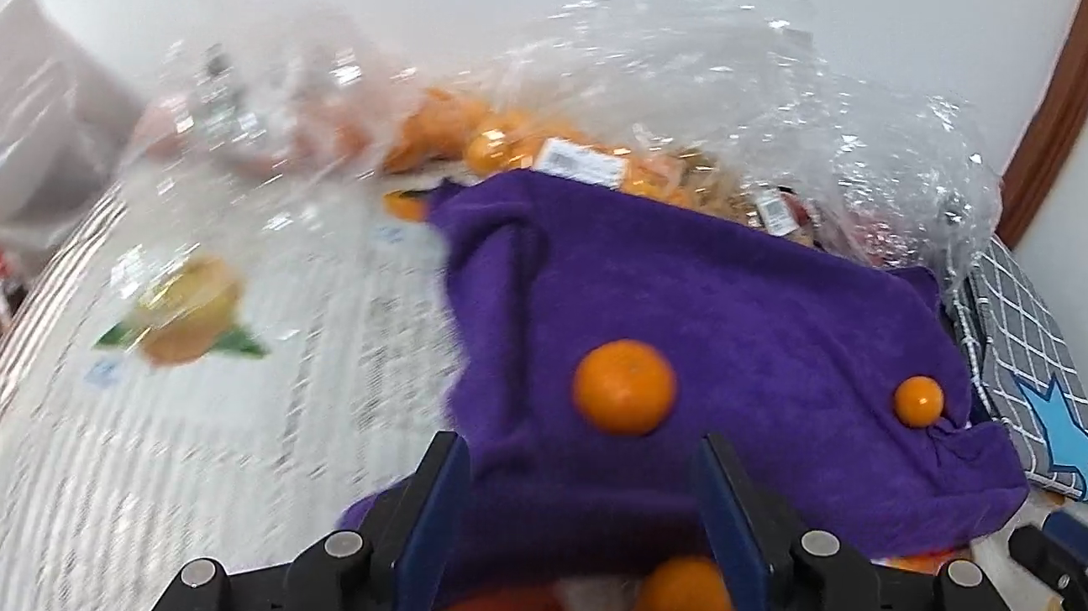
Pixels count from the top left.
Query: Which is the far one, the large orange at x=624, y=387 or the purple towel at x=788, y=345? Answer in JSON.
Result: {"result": "purple towel"}
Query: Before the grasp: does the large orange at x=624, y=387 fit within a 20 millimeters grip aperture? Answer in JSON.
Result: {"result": false}
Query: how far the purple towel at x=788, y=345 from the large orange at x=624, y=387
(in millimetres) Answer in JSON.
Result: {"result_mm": 150}
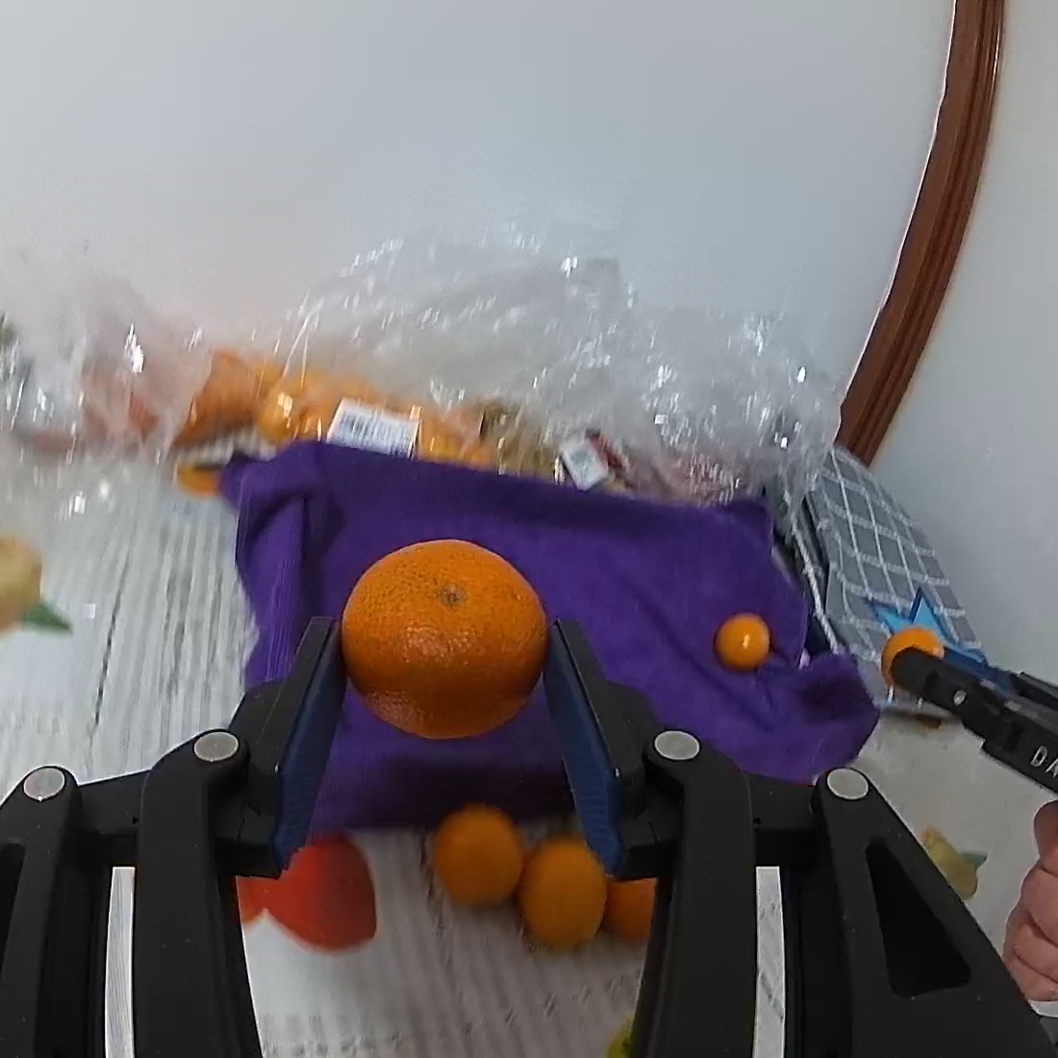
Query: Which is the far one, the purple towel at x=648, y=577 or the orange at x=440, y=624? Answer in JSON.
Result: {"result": "purple towel"}
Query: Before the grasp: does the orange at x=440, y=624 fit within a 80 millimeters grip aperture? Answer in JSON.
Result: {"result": true}
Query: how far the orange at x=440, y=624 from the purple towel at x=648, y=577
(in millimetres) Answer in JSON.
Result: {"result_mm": 301}
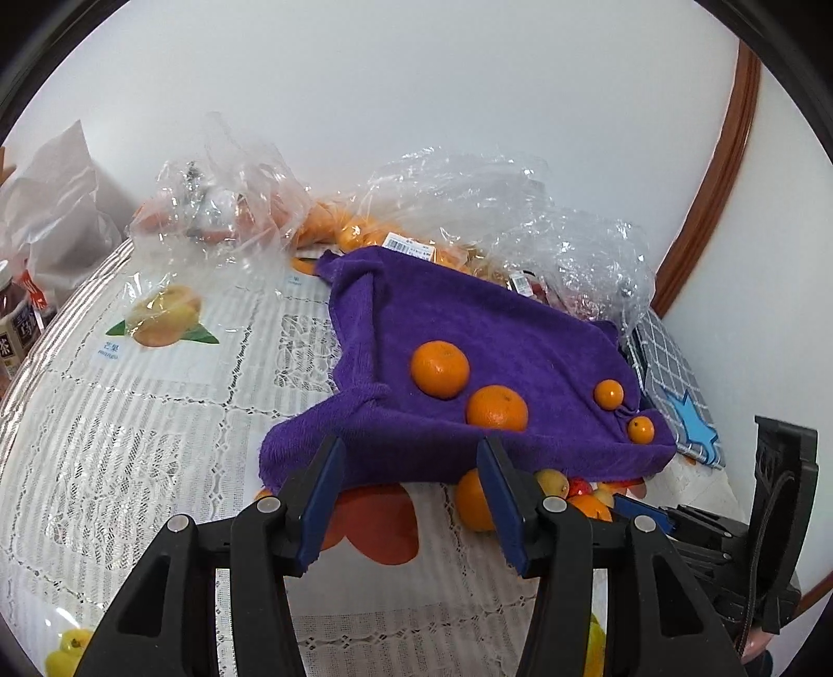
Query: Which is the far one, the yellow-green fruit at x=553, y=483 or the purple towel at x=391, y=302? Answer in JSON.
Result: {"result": "purple towel"}
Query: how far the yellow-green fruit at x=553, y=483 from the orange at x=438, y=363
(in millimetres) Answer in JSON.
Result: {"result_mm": 107}
